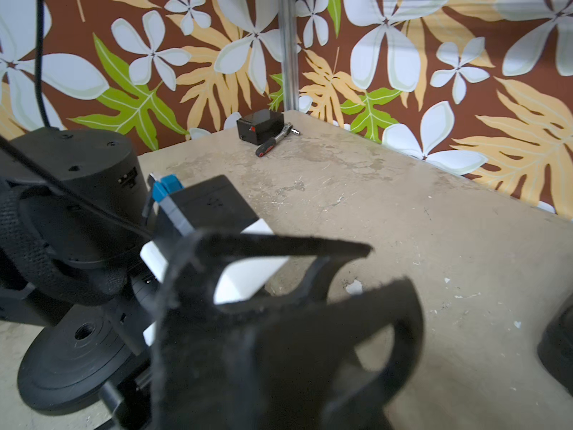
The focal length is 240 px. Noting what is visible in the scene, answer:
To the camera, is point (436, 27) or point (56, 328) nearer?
point (56, 328)

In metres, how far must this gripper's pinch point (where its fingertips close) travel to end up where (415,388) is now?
0.179

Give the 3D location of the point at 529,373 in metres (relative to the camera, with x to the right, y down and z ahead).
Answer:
(0.220, 0.133, 0.203)

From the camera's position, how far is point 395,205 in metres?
0.388

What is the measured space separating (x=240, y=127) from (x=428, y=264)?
0.501 metres

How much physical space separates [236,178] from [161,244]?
399 millimetres

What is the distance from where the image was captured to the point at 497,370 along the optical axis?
0.208 m

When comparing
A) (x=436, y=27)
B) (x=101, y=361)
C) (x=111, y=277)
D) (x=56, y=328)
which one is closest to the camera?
(x=111, y=277)

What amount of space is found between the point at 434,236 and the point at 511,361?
0.156 m

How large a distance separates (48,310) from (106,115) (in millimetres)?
534

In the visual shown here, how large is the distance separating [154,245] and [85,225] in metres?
0.065

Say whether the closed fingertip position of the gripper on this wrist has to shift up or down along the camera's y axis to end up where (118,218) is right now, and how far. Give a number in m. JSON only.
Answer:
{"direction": "up", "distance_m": 0.049}

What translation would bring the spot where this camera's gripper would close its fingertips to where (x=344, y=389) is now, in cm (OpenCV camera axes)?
(0.6, -1.5, -4.4)

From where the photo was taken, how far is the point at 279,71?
76.4 cm

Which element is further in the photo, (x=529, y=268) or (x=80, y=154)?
(x=529, y=268)

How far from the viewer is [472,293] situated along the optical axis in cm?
26.4

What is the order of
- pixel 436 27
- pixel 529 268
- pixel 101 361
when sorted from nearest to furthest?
pixel 101 361
pixel 529 268
pixel 436 27

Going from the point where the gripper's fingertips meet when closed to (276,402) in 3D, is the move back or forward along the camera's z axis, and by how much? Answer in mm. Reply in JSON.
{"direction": "back", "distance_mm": 56}

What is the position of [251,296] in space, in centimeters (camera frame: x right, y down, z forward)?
(-1.1, 2.6, 8.4)

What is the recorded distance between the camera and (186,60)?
0.609 m

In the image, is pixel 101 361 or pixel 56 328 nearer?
pixel 101 361

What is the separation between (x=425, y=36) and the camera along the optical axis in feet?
1.427

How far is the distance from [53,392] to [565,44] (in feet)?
2.240

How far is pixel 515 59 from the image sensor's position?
1.143ft

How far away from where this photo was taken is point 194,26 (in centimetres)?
58.7

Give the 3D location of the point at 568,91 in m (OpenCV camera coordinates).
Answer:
(0.400, -0.164, 0.314)

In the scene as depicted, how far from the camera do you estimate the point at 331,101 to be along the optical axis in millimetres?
694
